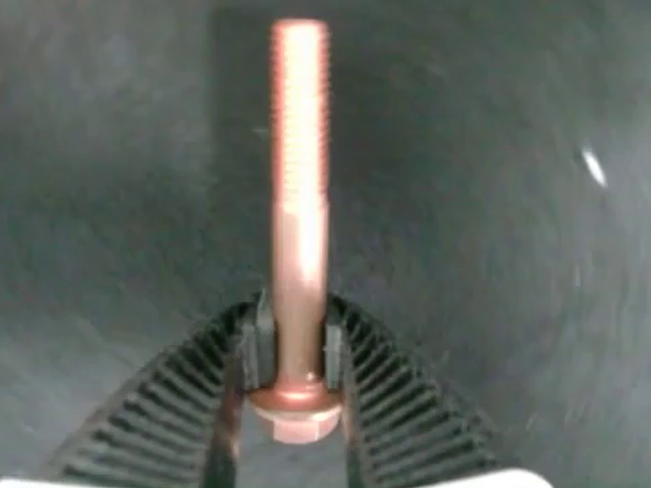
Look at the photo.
- distance camera the copper-coloured bolt at pixel (299, 210)
[meters]
- It's 0.112 m away.
- Do you think the spot at pixel (179, 330) or the spot at pixel (205, 372) is closer to the camera?
- The spot at pixel (205, 372) sits closer.
- Based on this photo, what's the distance between the copper-coloured bolt at pixel (299, 210) and the spot at pixel (179, 330) in meters?
- They're about 0.049 m apart.
- Estimate depth: the spot at pixel (334, 450). [meters]
- Around 0.153 m.
- What's the camera's distance to the spot at pixel (221, 143) in meters?
- The camera is 0.121 m from the spot at pixel (221, 143).
